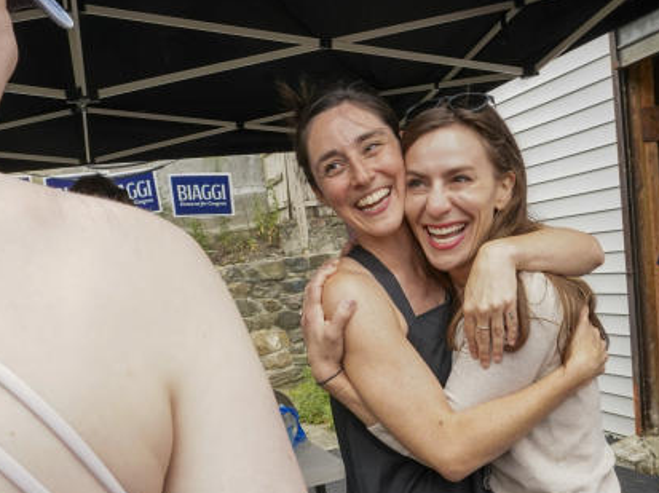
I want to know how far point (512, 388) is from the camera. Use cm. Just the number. 139.7
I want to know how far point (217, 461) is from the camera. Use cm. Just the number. 80.5
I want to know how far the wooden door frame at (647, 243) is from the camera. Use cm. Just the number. 418.4
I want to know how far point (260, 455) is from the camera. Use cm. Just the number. 81.4
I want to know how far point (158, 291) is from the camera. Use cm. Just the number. 79.0
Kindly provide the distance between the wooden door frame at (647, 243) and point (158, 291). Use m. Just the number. 3.737
